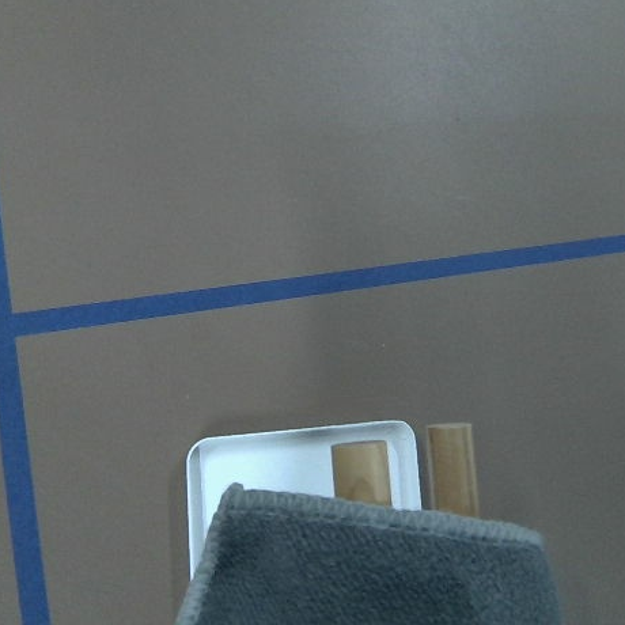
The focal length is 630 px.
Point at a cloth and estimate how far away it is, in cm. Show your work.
Position in the image: (288, 557)
Opposite edges: (203, 555), (544, 555)
Size in the image = 544 - 203 = 341 px
Physical size: about 9.2 cm
Depth = focal length * physical size / size in the image = 630 * 9.2 / 341 = 17.0 cm
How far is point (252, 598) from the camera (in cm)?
15.8
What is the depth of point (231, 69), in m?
0.32
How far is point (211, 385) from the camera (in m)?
0.29
